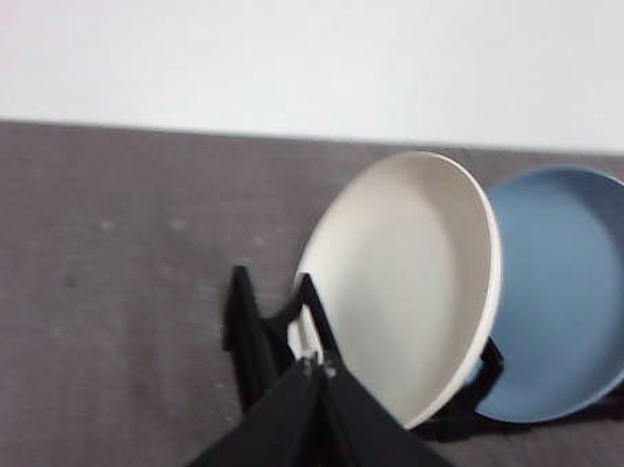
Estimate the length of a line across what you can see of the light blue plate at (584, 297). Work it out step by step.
Real span ≈ 18.3 cm
Edge pixels: (570, 412), (582, 168)
Apparent span = √((582 - 570)² + (412 - 168)²) = 244 px
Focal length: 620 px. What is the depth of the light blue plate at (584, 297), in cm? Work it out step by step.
Depth = focal length × real span / apparent span = 620 × 18.3 / 244 = 46.5 cm
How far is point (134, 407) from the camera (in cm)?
43.6
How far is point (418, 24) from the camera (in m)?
0.761
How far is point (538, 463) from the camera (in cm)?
46.9
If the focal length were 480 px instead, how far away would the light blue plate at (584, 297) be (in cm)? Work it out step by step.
Depth = focal length × real span / apparent span = 480 × 18.3 / 244 = 36.0 cm
